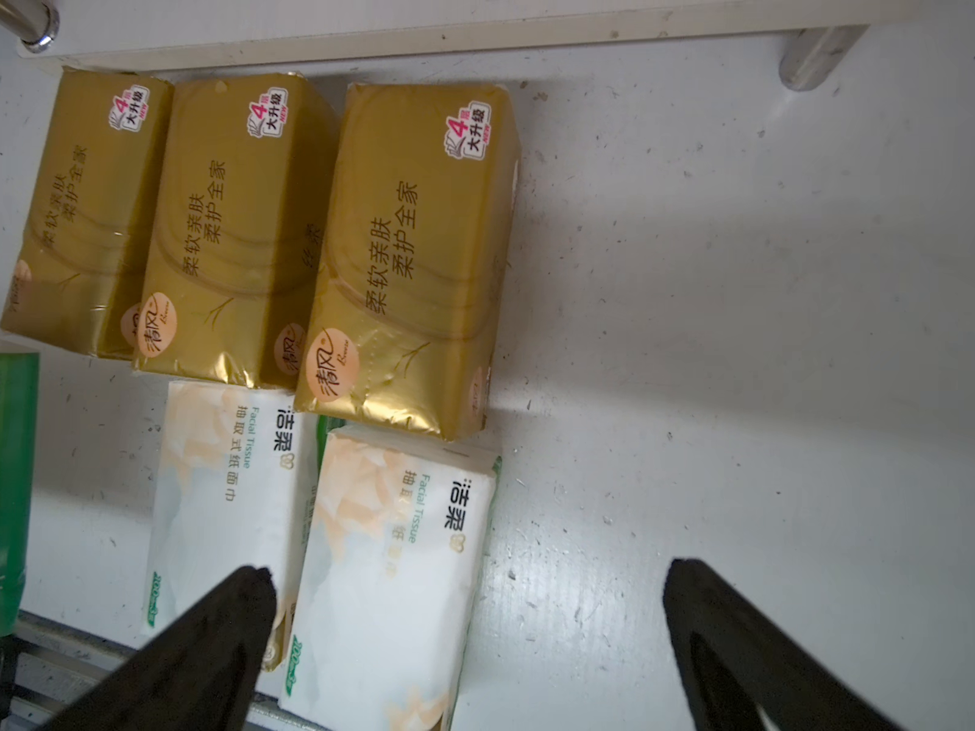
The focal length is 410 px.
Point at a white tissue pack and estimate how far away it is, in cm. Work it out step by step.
Position in the image: (404, 491)
Edge pixels: (303, 569), (472, 602)
Size in the image = sqrt((472 - 303)**2 + (602 - 569)**2) = 172 px
Real size ~ 8.7 cm
Depth = focal length * real size / size in the image = 410 * 8.7 / 172 = 20.7 cm
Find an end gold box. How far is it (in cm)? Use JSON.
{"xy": [400, 339], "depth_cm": 18.7}
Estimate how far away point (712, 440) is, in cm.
22.3
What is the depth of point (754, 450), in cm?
21.8
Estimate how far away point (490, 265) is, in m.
0.207
